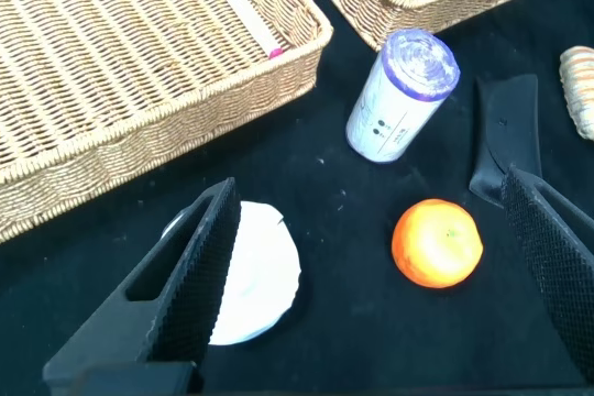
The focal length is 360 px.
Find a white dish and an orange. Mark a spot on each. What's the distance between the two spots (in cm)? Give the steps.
White dish: pixel (261, 275), depth ≈ 25.5 cm
Orange: pixel (437, 242), depth ≈ 28.3 cm
Gap across the image ≈ 13.5 cm
Depth gap = 28.3 - 25.5 = 2.8 cm
Total distance = sqrt(gap across the image^2 + depth gap^2) = sqrt(13.5^2 + 2.8^2) = 13.8 cm
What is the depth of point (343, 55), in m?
0.398
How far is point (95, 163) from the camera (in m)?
0.244
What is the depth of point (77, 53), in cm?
30.2
